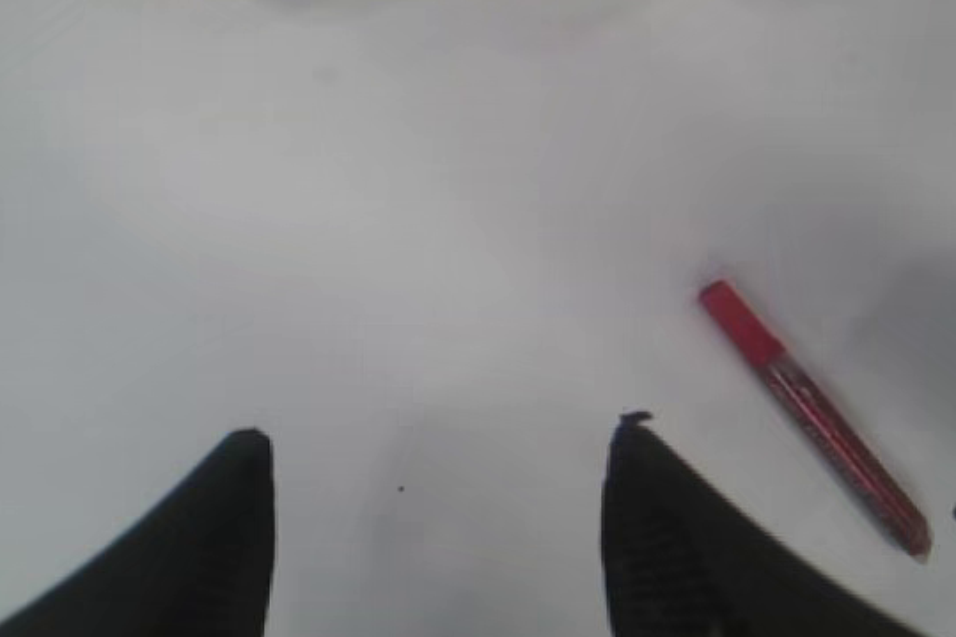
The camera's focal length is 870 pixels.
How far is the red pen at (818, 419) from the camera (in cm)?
33.2
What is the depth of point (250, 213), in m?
0.302
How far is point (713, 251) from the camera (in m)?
0.324
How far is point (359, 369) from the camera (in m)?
0.306
